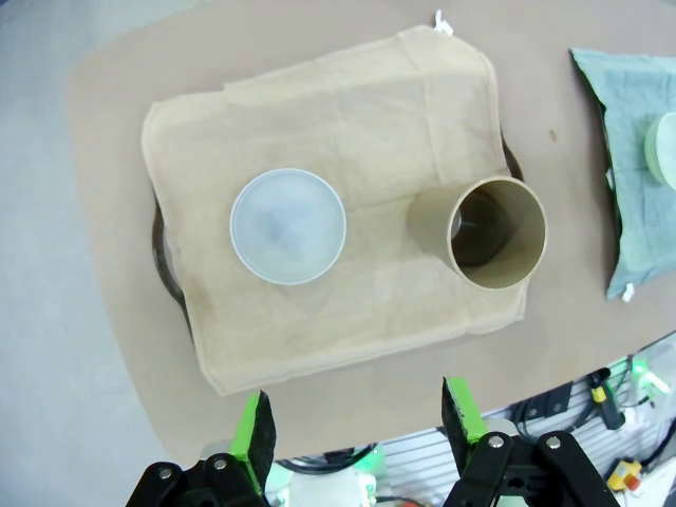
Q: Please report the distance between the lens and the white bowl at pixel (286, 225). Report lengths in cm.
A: 40.7 cm.
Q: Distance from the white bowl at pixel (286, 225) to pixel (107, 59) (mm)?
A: 305 mm.
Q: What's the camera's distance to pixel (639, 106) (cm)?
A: 43.0 cm.
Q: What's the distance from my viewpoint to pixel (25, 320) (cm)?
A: 96.0 cm.
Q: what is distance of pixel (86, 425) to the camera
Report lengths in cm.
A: 105.1 cm.
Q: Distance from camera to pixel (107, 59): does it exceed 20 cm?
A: Yes.
